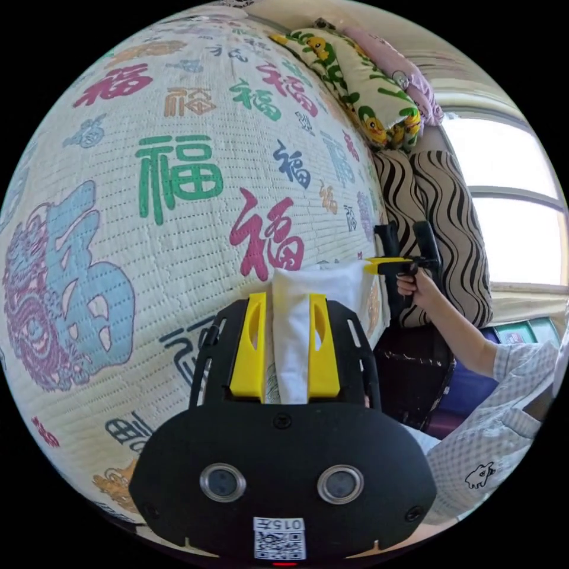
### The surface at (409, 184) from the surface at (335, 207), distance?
26.4 inches

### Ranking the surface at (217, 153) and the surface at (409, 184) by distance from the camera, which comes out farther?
the surface at (409, 184)

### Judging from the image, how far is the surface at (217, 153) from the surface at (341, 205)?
10.1 inches

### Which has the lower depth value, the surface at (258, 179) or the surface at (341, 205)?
the surface at (258, 179)

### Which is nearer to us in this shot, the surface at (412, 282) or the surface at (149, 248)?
the surface at (149, 248)

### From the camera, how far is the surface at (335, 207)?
11.1 inches

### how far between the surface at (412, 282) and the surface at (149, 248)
16.3 inches

